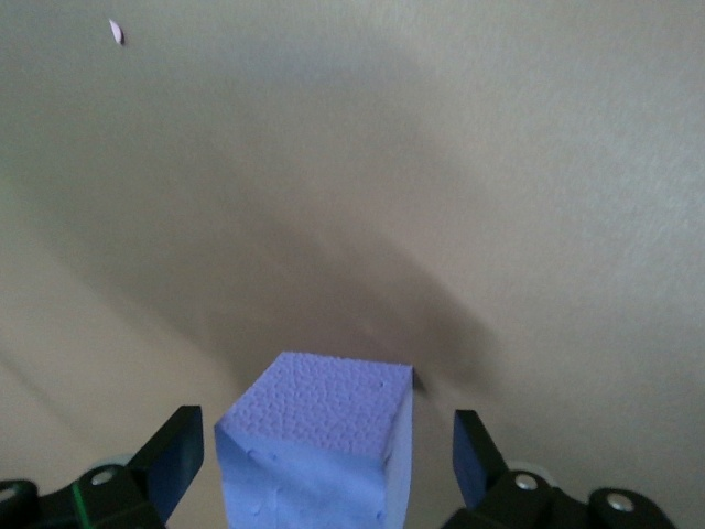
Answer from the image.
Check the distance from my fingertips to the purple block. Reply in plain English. From the fingertips, the distance to the purple block comes to 3 cm.
